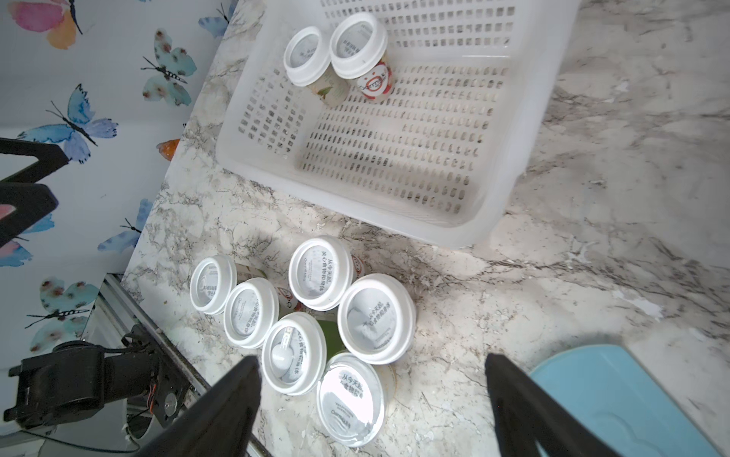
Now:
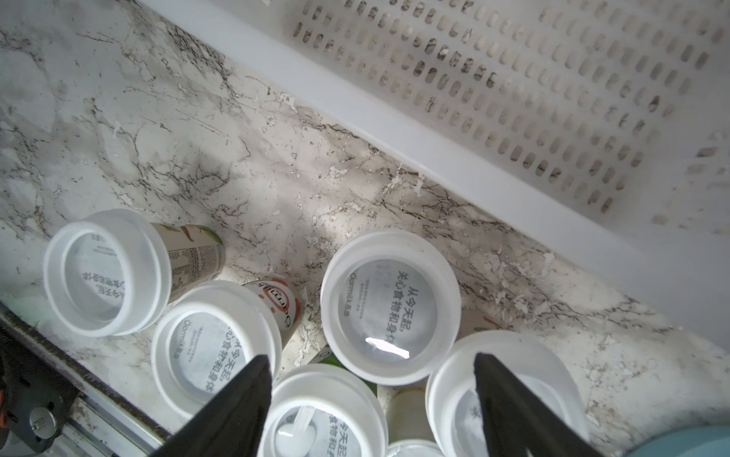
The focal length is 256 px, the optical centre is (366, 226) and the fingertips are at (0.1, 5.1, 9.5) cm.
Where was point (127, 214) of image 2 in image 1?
[222, 255]
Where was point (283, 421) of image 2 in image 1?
[276, 342]
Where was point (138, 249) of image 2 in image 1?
[225, 267]
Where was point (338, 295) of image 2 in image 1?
[297, 269]
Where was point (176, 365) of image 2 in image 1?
[233, 322]
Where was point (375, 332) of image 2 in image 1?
[315, 286]
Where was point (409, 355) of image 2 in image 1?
[329, 294]
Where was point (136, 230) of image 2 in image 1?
[225, 260]
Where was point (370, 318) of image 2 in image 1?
[313, 279]
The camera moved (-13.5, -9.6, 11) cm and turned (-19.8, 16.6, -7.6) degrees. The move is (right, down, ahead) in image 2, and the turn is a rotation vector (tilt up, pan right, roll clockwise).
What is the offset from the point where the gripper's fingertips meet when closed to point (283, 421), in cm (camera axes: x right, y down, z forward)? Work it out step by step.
Same point in image 1: (276, 342)
Lens distortion: small
Without the rotation = (276, 342) rotated by (19.8, -16.6, 7.6) degrees = (183, 238)
Shift in y = 238 − 421 = -183 px
Pixels from centre = 238 − 226 = 12 px
Depth = (focal length × move down − pixels from centre × move ahead) / shift = (256 × (-9.6) − 12 × 11) / (-183) = (-2457.6 − 132) / (-183) = -2589.6 / (-183) = 14.2 cm
Right of the camera ≈ -4.6 cm
Down from the camera ≈ 10.1 cm
From the fingertips = (right, down, depth) − fingertips = (-4.6, 10.1, 14.2) − (0.1, 5.1, 9.5) = (-4.7, 5.0, 4.7) cm
Between the fingers? no
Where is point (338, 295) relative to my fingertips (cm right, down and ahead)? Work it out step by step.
Same point in image 1: (297, 269)
Lens distortion: small
Without the rotation = (297, 269) rotated by (19.8, -16.6, 7.6) degrees = (207, 162)
Shift in y = 162 − 295 = -133 px
Pixels from centre = 162 − 226 = -64 px
Depth = (focal length × move down − pixels from centre × move ahead) / shift = (256 × (-9.6) − (-64) × 11) / (-133) = (-2457.6 − (-704)) / (-133) = -1753.6 / (-133) = 13.2 cm
Right of the camera ≈ -1.4 cm
Down from the camera ≈ 3.3 cm
From the fingertips = (right, down, depth) − fingertips = (-1.4, 3.3, 13.2) − (0.1, 5.1, 9.5) = (-1.5, -1.8, 3.7) cm
Between the fingers? no
